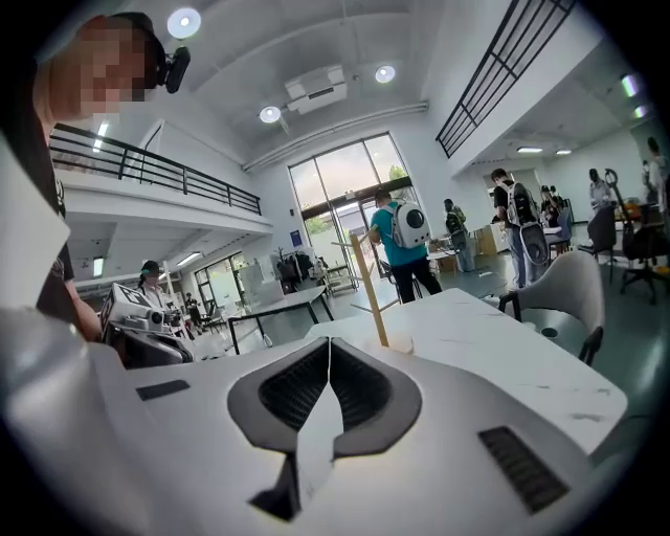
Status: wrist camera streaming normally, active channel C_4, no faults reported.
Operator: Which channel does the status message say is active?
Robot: The active channel is C_4.
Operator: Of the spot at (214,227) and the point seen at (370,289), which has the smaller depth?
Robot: the point seen at (370,289)
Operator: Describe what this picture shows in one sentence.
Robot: A wide-angle view from a gripper shows a bright, high-ceilinged room with white tables, chairs, tall windows, railed upper levels and several people, some wearing backpacks.
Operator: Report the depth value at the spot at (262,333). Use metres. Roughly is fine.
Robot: Looks like 2.2 m.
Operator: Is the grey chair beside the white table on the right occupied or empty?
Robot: It is empty.
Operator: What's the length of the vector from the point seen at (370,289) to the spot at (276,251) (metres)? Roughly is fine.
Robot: It's about 4.5 m.
